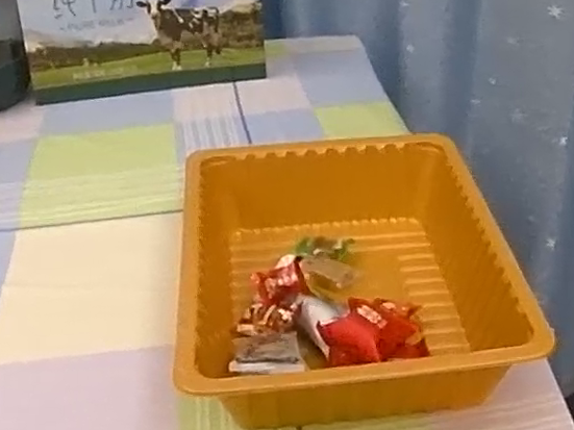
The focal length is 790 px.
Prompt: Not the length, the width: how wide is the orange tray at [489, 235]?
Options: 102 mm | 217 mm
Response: 217 mm

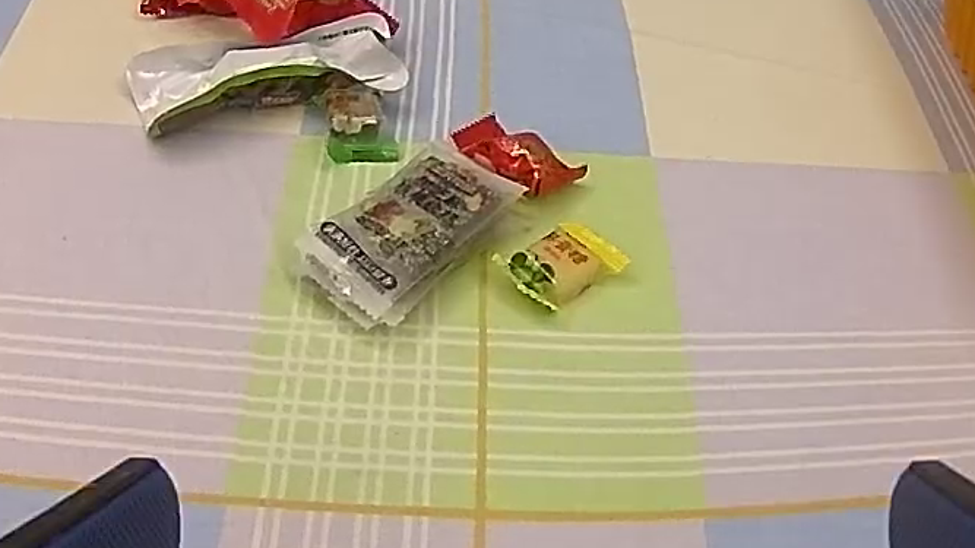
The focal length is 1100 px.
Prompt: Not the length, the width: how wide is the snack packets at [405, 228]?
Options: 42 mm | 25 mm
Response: 42 mm

